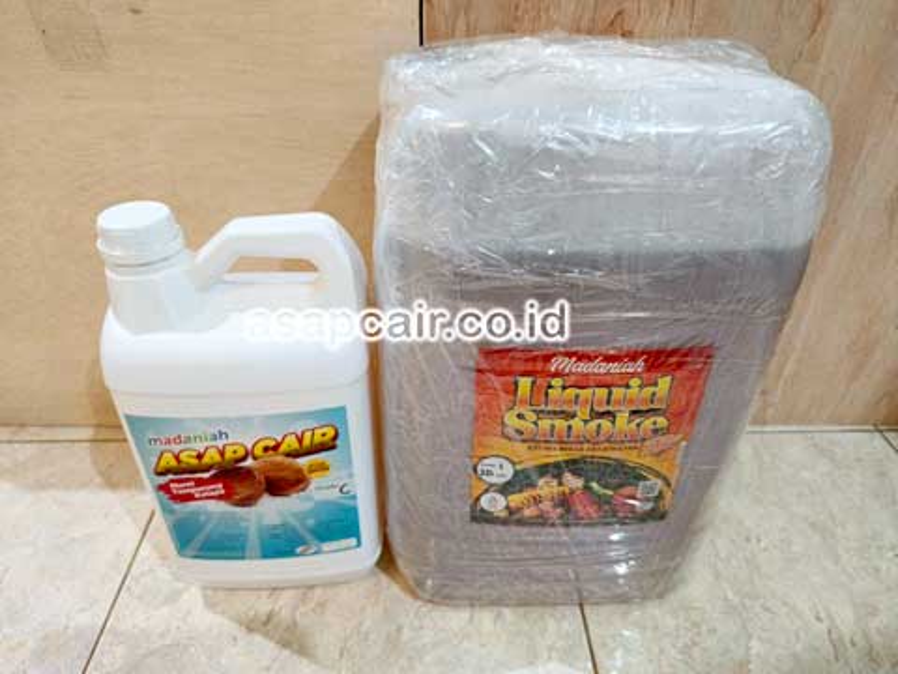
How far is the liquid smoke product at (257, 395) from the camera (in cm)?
48.8
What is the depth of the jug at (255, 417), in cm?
48.8
